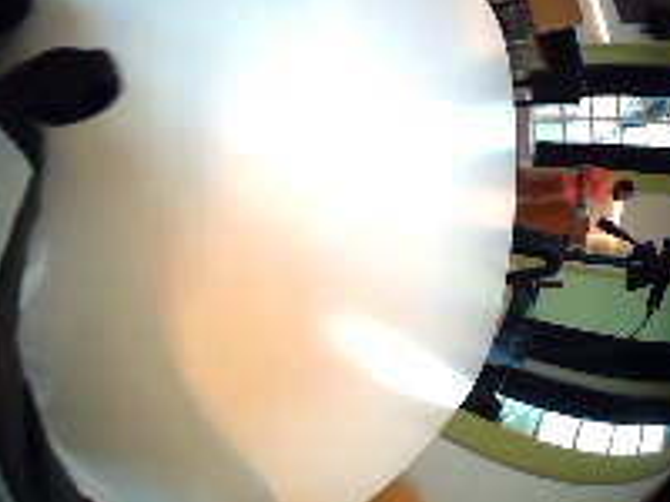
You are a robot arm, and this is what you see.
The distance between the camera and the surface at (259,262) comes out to 0.078 meters.
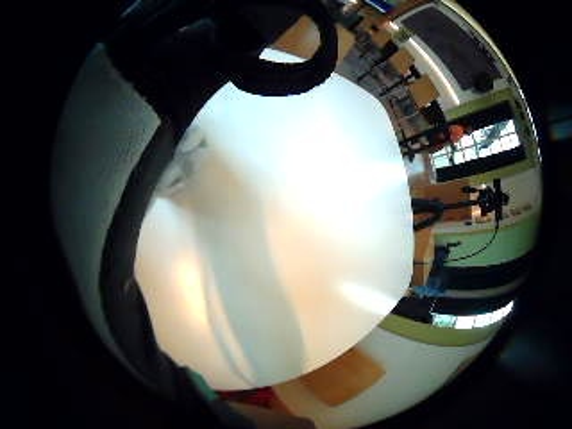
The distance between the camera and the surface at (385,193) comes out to 0.286 meters.
